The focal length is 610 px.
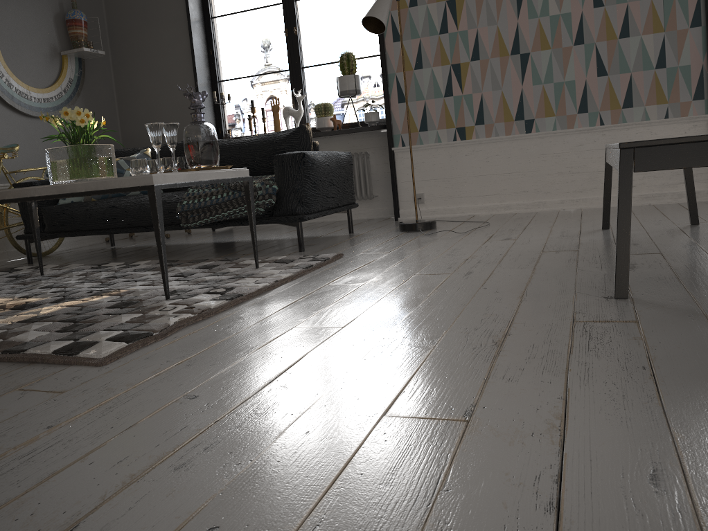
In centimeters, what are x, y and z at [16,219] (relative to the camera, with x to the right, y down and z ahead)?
(-255, -35, 462)

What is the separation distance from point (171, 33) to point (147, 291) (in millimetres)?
3759

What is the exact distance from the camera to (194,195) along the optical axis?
12.3ft

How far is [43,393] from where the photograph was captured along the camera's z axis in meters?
1.47

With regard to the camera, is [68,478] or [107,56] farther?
[107,56]

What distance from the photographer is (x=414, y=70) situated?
4.80 meters

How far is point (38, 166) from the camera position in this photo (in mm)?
5040

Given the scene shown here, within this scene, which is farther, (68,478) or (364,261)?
(364,261)

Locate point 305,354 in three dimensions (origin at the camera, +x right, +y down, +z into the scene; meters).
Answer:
(-0.12, 0.22, 1.57)

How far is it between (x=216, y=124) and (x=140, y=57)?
0.96 meters

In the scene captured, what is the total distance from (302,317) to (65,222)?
9.21ft

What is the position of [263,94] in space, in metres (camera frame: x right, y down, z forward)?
(-5.86, -11.08, 39.07)

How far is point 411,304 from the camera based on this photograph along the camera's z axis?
201cm

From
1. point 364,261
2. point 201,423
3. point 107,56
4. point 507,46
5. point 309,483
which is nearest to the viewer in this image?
point 309,483

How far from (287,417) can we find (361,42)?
37.6m

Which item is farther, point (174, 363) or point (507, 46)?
point (507, 46)

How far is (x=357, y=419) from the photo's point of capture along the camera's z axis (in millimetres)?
1134

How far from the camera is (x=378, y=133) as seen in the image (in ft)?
17.4

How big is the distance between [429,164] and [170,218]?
2.13 m

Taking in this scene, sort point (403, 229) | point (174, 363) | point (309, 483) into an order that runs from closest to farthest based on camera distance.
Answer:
point (309, 483)
point (174, 363)
point (403, 229)

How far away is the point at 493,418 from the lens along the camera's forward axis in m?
1.09

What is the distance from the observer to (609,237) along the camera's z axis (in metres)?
3.02

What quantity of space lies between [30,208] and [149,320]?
1.92m
